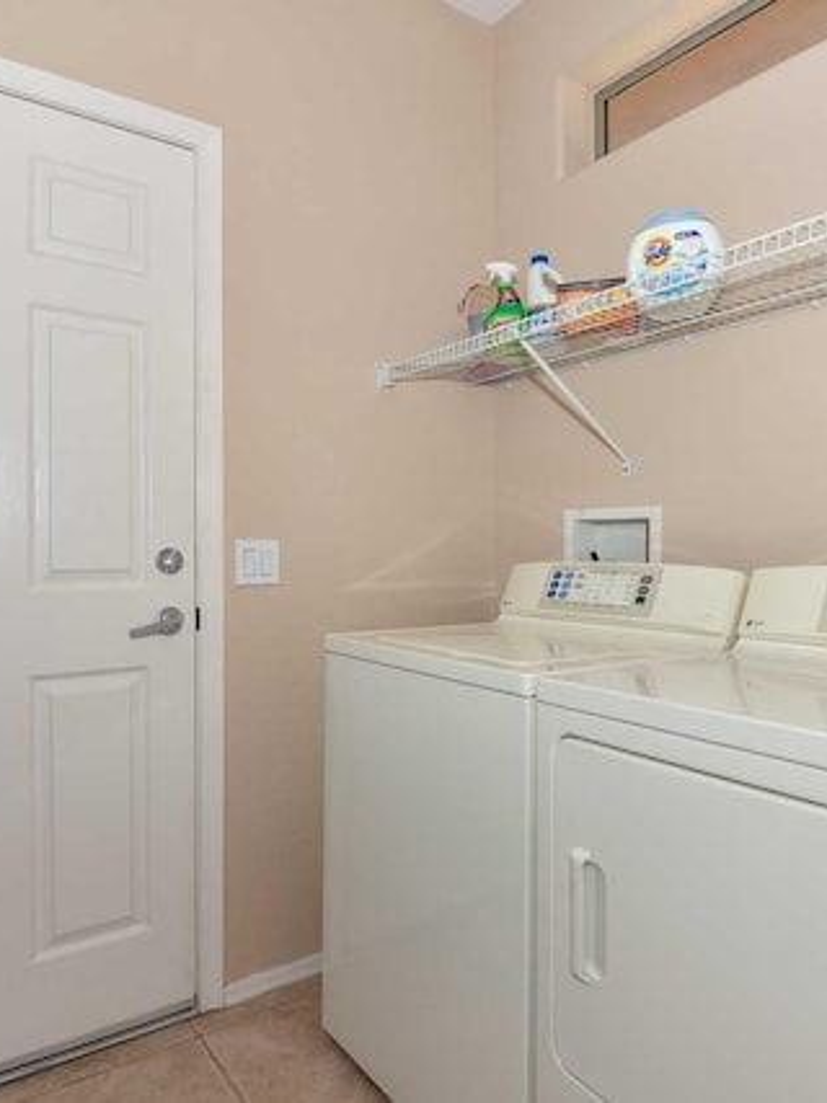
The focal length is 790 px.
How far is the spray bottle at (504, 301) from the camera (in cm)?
201.8
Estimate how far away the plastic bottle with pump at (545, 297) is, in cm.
195.4
